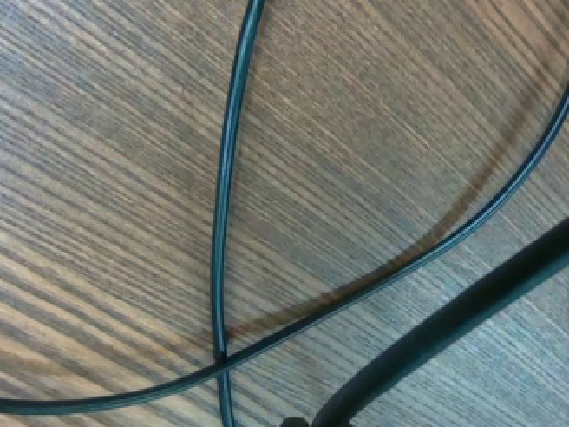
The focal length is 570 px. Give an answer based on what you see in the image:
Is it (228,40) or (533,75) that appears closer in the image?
(228,40)

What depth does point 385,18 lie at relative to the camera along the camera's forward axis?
14.6cm

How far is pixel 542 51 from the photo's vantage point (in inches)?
6.30

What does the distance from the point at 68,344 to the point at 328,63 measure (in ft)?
0.324

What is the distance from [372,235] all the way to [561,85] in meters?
0.073

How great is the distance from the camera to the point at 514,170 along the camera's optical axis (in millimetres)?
168

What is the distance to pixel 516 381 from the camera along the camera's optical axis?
19.2cm

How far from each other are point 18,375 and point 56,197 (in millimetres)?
49

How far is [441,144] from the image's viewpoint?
0.523 ft

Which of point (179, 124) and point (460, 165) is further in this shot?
point (460, 165)

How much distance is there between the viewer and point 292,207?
0.153m

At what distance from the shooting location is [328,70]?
0.478 feet

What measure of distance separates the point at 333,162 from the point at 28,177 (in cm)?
7.5

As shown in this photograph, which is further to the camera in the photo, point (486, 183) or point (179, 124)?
point (486, 183)

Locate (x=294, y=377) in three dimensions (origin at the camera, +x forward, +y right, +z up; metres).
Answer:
(0.168, 0.003, -0.050)

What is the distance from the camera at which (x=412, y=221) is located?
164 mm

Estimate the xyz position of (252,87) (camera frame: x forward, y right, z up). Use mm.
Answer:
(142, -8, 31)

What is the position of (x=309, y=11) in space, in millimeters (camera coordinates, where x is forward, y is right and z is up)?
(141, 6, 49)

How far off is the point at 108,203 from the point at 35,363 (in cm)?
4.7

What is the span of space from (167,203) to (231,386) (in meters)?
0.058

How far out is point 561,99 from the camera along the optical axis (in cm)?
16.6
